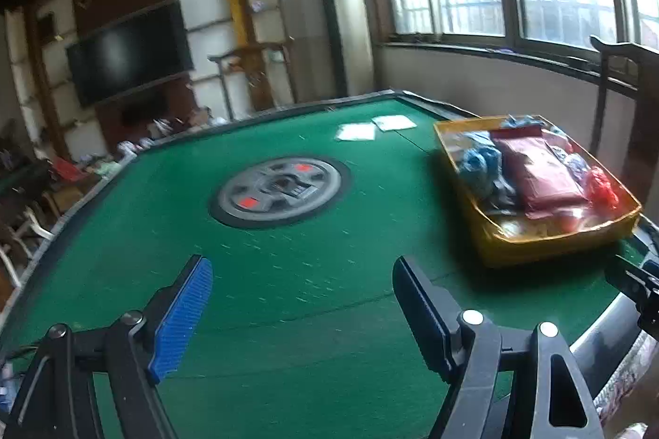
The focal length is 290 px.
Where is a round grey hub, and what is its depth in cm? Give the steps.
Location: (279, 189)
Opposite edges: (211, 207), (346, 176)
Apparent size = sqrt((346 - 211)**2 + (207 - 176)**2) = 139 px
True size ~ 22.3 cm
Depth = focal length * true size / apparent size = 290 * 22.3 / 139 = 46.5 cm
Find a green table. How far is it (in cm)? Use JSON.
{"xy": [164, 239], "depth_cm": 38.2}
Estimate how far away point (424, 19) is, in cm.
179.9
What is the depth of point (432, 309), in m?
0.075
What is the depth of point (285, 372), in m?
0.189
